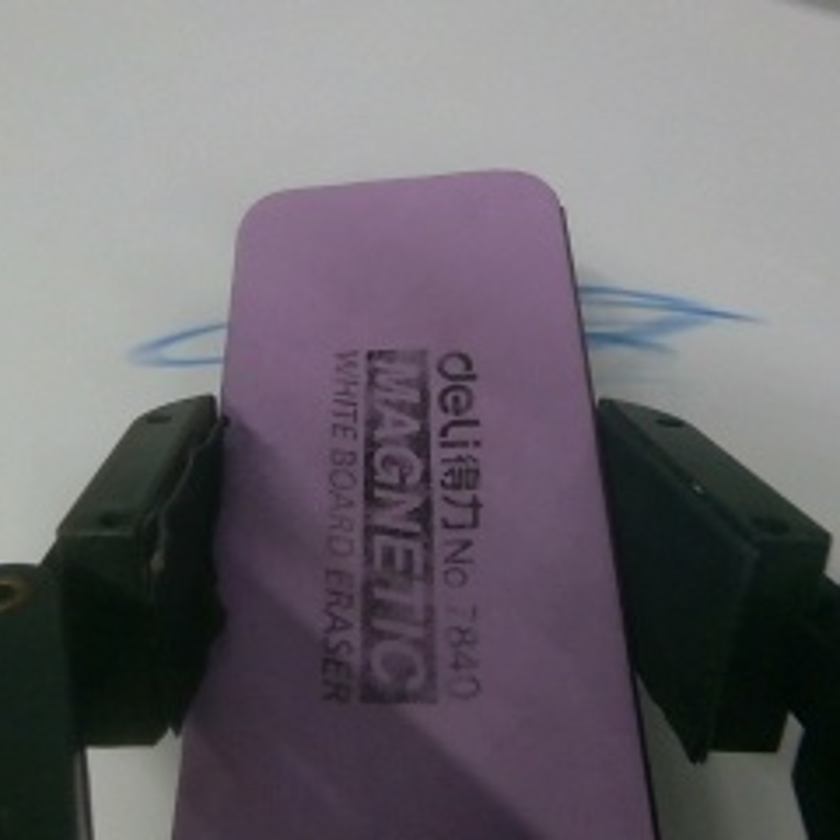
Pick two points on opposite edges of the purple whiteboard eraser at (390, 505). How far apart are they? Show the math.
True size ≈ 4.2 cm
Edges: (222, 505), (603, 505)
Size in pixels = 603 - 222 = 381 px
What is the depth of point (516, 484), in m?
0.083
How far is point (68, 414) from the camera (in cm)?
14.4
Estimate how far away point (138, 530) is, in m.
0.068
